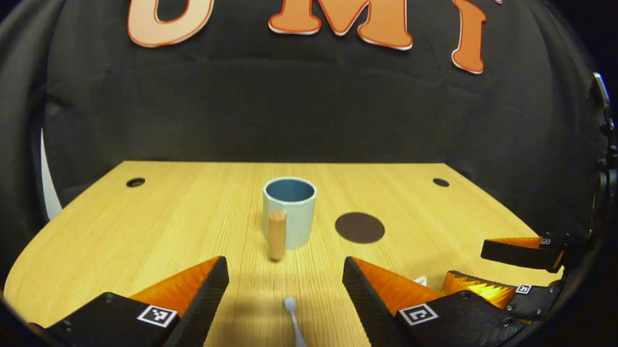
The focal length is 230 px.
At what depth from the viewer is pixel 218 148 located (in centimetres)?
56.6

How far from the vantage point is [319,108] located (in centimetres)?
53.9

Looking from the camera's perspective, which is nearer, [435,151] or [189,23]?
[189,23]

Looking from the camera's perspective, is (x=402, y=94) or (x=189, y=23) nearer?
(x=189, y=23)

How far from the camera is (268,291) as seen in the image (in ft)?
0.849

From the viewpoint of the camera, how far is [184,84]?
450mm

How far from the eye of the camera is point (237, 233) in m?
0.362

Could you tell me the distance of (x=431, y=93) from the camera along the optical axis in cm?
53.9

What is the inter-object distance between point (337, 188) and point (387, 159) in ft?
0.798

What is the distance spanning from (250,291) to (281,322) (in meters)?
0.067

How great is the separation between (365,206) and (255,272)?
276 mm

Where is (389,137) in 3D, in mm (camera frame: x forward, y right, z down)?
(620, 239, -117)

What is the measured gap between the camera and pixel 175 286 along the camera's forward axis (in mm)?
87

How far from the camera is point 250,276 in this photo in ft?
0.918

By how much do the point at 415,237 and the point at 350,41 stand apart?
0.507 meters

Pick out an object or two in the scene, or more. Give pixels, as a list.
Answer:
- pale blue cup [289, 210]
- wooden table [168, 215]
- dark round coaster [360, 228]

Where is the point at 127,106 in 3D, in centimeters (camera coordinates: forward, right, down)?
(45.1, -51.1, -21.8)

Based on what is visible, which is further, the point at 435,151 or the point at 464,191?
the point at 435,151
